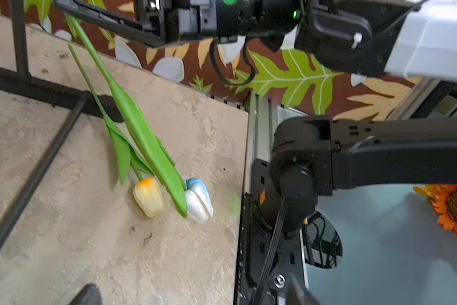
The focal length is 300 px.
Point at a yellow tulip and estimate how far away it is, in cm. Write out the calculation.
Position in the image: (150, 198)
Endpoints: (143, 179), (154, 216)
Apparent size = sqrt((154 - 143)^2 + (216 - 179)^2) = 39 px
Real size ≈ 4.5 cm
Distance = focal length * real size / apparent size = 300 * 4.5 / 39 = 34.6 cm
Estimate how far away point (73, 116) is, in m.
0.43
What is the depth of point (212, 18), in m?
0.21
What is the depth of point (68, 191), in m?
0.37
